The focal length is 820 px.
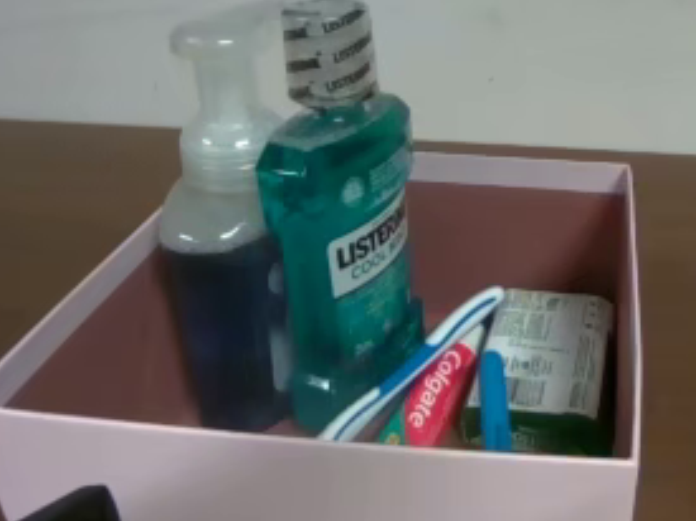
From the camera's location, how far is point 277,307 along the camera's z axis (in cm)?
34.2

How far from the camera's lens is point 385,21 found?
606mm

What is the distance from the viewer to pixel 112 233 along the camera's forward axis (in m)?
0.545

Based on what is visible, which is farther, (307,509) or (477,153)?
(477,153)

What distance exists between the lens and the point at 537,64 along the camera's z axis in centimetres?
58.7

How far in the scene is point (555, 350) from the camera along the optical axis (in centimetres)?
35.3

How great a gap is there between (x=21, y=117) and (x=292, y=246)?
0.505 metres

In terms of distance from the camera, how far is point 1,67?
72.5 cm

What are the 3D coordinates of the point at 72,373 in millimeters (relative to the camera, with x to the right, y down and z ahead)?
(-90, 38, 303)

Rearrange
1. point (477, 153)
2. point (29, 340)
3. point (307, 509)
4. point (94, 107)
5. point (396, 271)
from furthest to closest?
point (94, 107) → point (477, 153) → point (396, 271) → point (29, 340) → point (307, 509)

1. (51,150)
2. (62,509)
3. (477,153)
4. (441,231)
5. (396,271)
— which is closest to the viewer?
(62,509)

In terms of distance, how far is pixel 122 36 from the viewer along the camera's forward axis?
67.6 centimetres

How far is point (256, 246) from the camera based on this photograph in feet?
1.078

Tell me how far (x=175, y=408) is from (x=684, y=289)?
265mm

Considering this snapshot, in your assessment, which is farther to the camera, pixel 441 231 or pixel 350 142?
pixel 441 231

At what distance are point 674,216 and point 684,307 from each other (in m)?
0.105

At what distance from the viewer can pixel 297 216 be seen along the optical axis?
307 millimetres

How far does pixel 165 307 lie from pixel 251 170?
72 millimetres

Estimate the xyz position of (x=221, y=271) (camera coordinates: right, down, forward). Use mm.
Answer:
(-46, 4, 333)

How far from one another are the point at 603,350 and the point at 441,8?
0.329m

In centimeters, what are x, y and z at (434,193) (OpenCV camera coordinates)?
(4.2, -3.2, 39.3)

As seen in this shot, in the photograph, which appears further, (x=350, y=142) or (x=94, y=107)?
(x=94, y=107)

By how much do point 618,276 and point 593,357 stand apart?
0.042 metres
